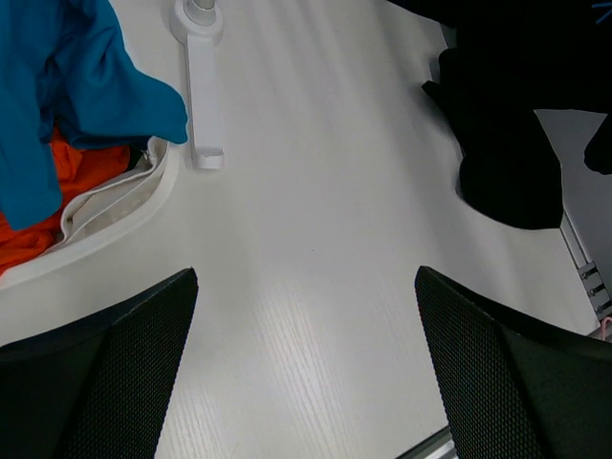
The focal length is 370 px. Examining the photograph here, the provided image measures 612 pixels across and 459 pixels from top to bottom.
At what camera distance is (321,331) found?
400 millimetres

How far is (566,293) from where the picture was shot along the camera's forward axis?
0.569m

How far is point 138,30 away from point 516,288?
588 millimetres

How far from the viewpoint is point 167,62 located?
0.417m

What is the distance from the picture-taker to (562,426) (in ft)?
0.216

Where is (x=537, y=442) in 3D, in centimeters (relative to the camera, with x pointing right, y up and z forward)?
(4.6, -4.3, 7.4)

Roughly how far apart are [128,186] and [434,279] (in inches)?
9.37

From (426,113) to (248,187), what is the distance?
0.305m

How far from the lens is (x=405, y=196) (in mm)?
493

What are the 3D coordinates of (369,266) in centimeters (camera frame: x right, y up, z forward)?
(7.3, -4.5, 44.4)

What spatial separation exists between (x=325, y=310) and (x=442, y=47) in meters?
0.475

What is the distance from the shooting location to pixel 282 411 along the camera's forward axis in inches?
14.32

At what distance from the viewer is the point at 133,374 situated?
0.097 m

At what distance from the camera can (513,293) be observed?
20.73 inches

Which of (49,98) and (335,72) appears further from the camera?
(335,72)

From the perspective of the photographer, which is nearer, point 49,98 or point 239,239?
point 49,98

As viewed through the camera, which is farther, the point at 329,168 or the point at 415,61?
the point at 415,61

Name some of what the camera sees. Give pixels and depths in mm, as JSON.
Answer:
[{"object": "bare table", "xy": [306, 239], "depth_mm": 421}]
